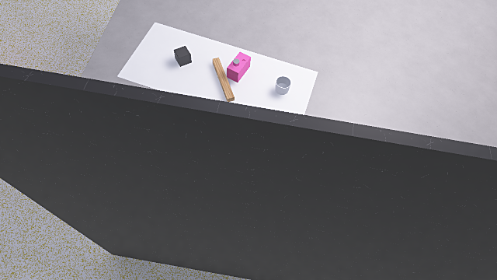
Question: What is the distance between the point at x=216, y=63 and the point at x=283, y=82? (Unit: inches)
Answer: 9.4 in.

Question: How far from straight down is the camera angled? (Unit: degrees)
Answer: 29°.

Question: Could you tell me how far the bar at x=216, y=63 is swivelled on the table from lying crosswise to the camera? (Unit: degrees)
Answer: 71°.

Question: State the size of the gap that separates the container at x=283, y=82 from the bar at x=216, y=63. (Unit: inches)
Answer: 5.6 in.

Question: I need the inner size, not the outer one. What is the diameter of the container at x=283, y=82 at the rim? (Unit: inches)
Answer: 1.9 in.

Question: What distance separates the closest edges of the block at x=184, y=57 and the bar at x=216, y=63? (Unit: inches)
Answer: 2.8 in.

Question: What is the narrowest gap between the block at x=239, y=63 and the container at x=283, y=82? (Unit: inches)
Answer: 4.5 in.

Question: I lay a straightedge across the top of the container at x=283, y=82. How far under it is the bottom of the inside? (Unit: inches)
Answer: 1.3 in.

